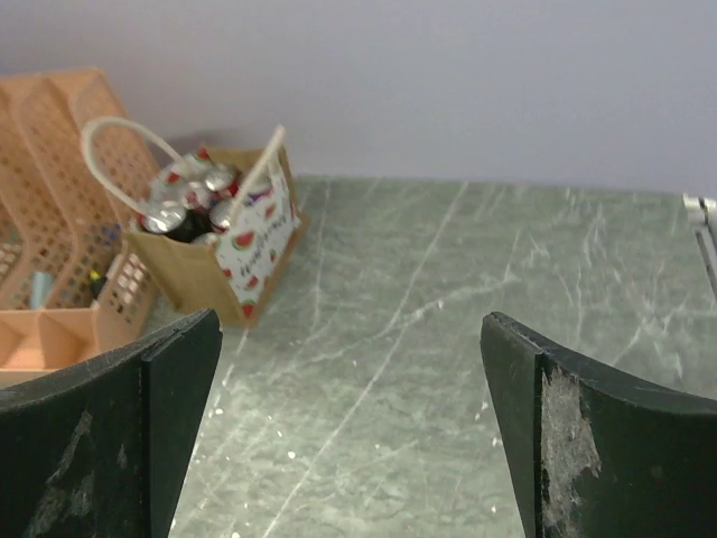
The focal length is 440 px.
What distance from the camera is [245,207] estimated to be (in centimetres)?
54.2

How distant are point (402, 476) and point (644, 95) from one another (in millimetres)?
563

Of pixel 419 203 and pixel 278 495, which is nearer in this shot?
pixel 278 495

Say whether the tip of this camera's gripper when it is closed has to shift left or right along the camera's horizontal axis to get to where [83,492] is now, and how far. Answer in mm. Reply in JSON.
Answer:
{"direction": "left", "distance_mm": 46}

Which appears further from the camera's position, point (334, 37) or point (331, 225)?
point (331, 225)

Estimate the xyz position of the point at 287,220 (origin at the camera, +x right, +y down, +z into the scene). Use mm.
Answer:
(-119, -68, 662)

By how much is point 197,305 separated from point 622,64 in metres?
0.641

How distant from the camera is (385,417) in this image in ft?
1.681

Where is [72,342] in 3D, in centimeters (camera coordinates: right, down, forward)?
(-41.6, 10.8, 61.5)

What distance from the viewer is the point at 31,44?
0.735 metres

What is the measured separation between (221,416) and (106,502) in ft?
1.618

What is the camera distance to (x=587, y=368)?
95mm

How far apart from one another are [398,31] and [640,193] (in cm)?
44.5

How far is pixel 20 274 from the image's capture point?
628 millimetres

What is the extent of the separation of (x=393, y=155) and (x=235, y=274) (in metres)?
0.342

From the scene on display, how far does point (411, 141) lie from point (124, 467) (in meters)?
0.682

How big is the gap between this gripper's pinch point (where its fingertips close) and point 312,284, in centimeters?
50.8

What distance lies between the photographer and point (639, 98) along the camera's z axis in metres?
0.574

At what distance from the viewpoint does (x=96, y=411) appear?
7.9 centimetres

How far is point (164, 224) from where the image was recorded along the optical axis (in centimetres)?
55.3

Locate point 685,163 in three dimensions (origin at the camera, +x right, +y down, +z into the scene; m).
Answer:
(0.460, -0.149, 0.630)

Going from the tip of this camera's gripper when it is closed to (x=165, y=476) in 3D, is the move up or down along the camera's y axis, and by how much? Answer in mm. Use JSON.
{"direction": "down", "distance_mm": 35}

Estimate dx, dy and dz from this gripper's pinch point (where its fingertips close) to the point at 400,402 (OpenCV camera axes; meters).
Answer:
(0.043, 0.145, 0.372)

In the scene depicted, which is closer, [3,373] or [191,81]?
[3,373]

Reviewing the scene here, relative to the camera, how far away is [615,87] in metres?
0.572

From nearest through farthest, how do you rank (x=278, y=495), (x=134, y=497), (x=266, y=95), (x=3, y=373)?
(x=134, y=497), (x=278, y=495), (x=3, y=373), (x=266, y=95)

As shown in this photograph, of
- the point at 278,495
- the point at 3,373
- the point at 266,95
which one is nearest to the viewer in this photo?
the point at 278,495
